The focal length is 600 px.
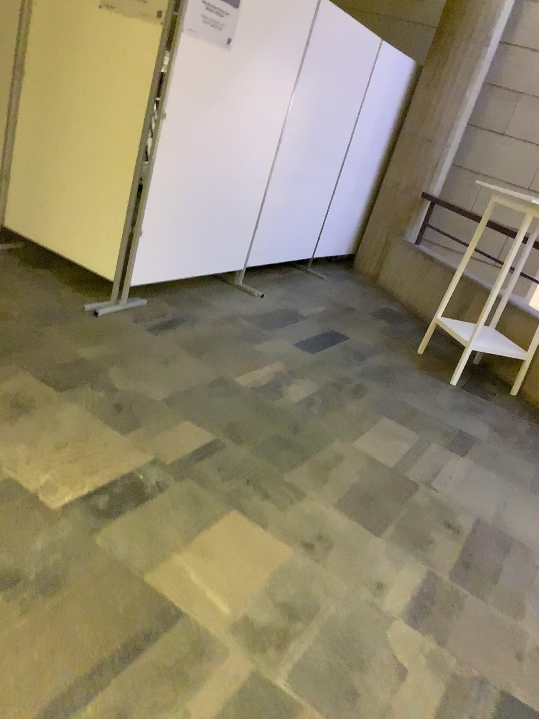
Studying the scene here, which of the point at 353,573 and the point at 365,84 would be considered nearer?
the point at 353,573

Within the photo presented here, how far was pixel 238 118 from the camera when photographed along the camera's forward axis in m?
3.53

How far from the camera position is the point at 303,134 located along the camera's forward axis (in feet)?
14.1

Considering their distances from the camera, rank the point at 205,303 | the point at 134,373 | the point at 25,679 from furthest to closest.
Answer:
the point at 205,303
the point at 134,373
the point at 25,679

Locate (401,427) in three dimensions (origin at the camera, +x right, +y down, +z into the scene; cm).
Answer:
(67, 38, 301)

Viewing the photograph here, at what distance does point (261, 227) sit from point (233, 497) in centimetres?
268

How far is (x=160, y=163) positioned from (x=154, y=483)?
5.82ft

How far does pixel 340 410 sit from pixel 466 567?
1.05 metres

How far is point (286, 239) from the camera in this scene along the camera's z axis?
15.7ft

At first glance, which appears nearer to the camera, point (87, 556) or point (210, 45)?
point (87, 556)

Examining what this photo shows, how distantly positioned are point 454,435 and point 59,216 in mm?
2518

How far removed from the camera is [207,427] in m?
2.47

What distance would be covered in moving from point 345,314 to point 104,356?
2.25 metres

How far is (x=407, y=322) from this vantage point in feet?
15.8

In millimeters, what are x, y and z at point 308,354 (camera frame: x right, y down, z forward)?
(240, 13, 3562)

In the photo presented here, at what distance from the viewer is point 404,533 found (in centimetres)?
217

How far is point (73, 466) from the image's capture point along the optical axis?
1.99 meters

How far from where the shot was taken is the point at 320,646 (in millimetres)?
1601

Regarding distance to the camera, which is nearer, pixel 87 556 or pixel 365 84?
pixel 87 556

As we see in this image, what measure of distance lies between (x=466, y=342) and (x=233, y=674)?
291 cm

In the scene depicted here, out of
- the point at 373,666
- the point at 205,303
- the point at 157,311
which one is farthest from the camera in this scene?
the point at 205,303

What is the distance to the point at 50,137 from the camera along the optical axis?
3.34 m

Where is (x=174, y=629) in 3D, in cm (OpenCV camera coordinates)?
(-24, 71, 152)
